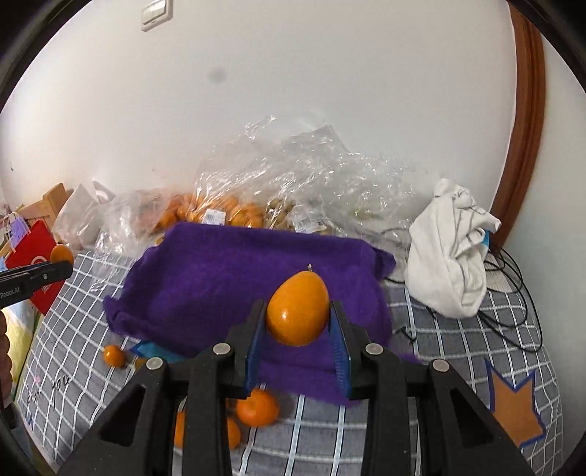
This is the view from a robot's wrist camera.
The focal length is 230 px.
Input: Which of the crumpled white cloth at (x=451, y=249) or the egg-shaped kumquat at (x=299, y=315) is the shorter distance from the camera?
Output: the egg-shaped kumquat
Input: Can you tell if point (x=303, y=263) is more than 9 inches away from the camera?
Output: yes
Input: Depth comparison between point (x=110, y=266) and point (x=129, y=360): which is farther?
Output: point (x=110, y=266)
Input: What is the direct line distance between the egg-shaped kumquat at (x=299, y=315) and the crumpled white cloth at (x=451, y=249) (inches)?
Output: 9.7 inches
Input: What's the z-distance of point (x=289, y=360) from the camera (inches)?
Output: 8.9 inches
